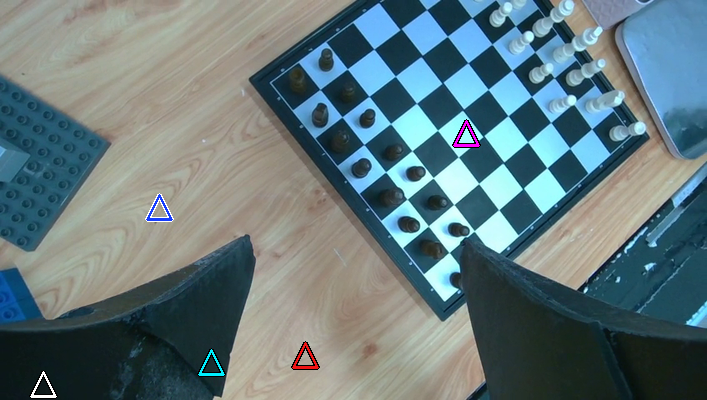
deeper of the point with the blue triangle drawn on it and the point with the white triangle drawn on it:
point with the blue triangle drawn on it
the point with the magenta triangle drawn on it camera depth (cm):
38.1
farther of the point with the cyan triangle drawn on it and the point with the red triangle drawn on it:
point with the red triangle drawn on it
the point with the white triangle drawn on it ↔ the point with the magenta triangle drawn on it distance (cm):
37.8
